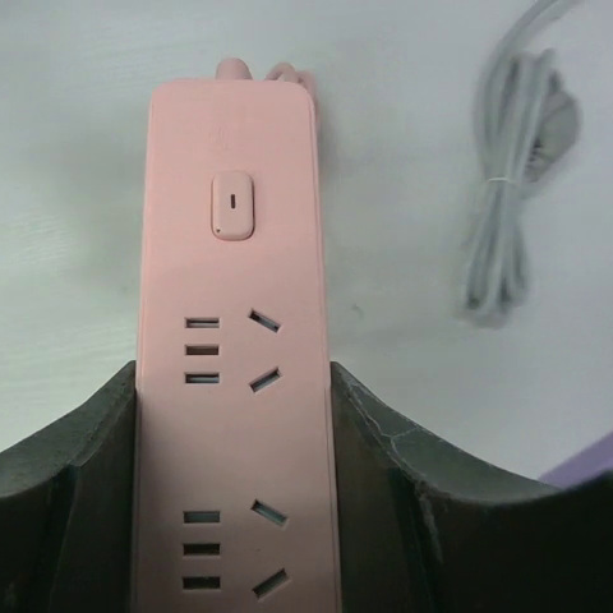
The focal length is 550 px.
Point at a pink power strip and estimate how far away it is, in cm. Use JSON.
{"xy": [234, 471], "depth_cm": 11.4}
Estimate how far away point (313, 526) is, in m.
0.112
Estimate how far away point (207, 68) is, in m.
0.388
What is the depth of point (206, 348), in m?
0.123
